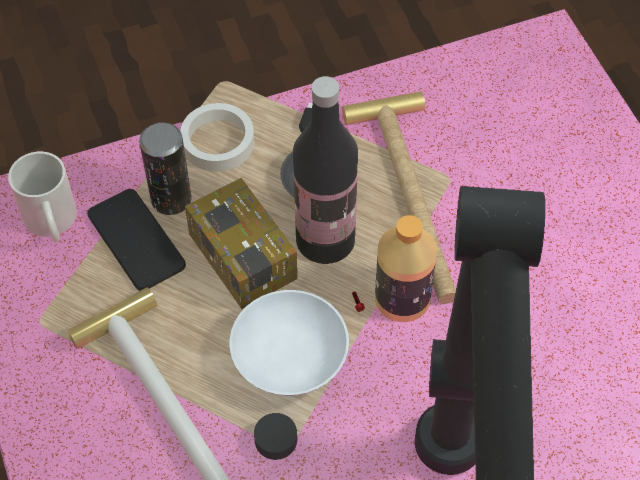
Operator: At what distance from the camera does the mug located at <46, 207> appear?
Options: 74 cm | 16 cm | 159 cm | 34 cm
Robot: 159 cm
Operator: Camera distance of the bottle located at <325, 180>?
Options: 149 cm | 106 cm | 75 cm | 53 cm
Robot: 149 cm
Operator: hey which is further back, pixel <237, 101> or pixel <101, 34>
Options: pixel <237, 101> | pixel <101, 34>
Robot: pixel <101, 34>
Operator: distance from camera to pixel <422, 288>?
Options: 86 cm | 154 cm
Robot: 154 cm
